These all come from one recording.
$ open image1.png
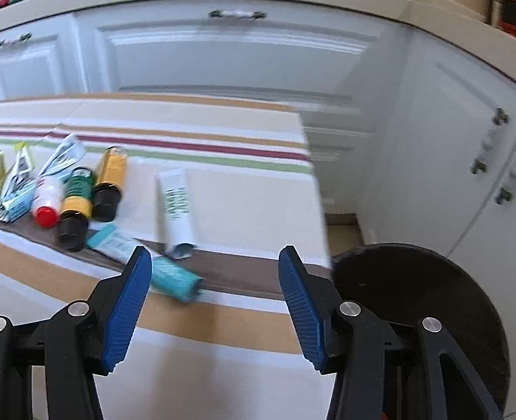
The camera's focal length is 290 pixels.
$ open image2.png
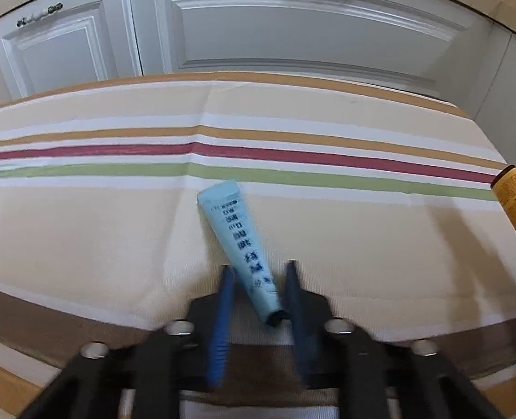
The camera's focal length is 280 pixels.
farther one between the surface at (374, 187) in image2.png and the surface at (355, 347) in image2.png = surface at (374, 187) in image2.png
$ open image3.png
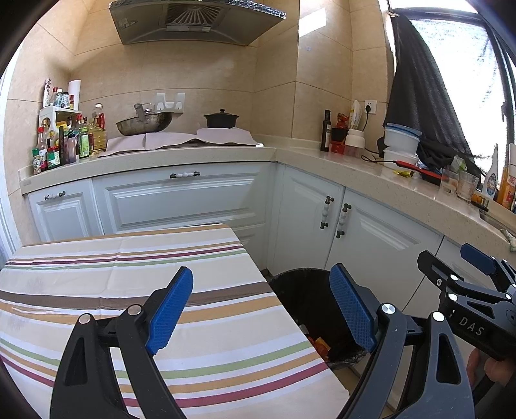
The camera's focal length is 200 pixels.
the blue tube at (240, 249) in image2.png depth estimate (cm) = 12.9
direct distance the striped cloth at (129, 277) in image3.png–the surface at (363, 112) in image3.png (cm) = 131.5
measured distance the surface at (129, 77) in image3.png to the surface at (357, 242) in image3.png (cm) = 149.7
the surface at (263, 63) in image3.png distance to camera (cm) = 105.0
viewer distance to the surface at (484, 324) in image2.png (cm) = 11.0
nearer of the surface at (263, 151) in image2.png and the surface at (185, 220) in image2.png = surface at (185, 220) in image2.png
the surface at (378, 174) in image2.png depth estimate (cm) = 17.6
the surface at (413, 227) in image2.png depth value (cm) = 15.0
